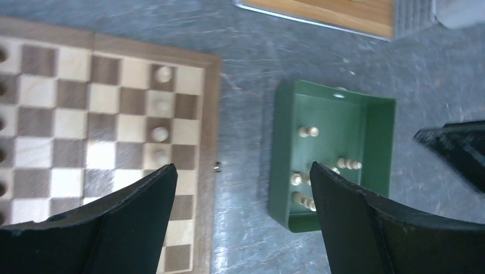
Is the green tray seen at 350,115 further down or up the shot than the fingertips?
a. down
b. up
b
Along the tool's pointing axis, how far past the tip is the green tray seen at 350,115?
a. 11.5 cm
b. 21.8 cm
b
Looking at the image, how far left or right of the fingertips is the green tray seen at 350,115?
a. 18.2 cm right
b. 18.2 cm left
a
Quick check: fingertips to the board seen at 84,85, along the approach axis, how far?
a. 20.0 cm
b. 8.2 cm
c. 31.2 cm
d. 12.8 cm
d
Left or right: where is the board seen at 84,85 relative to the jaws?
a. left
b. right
a
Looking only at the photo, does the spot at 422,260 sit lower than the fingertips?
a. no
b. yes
b
